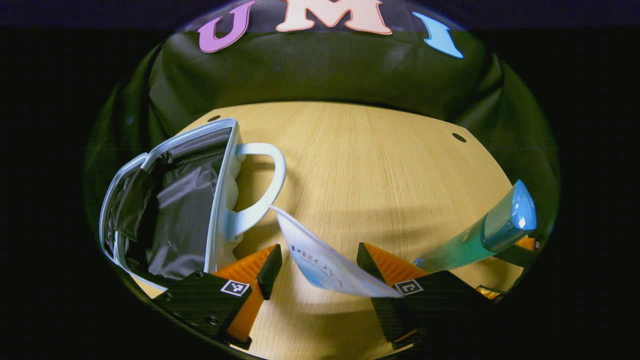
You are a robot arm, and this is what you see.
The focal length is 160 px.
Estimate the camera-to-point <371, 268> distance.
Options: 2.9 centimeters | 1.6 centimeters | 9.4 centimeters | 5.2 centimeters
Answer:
9.4 centimeters
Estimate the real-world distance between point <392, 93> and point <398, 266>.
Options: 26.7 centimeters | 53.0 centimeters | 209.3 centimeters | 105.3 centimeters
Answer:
53.0 centimeters
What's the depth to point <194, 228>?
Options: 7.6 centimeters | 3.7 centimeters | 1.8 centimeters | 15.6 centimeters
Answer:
15.6 centimeters
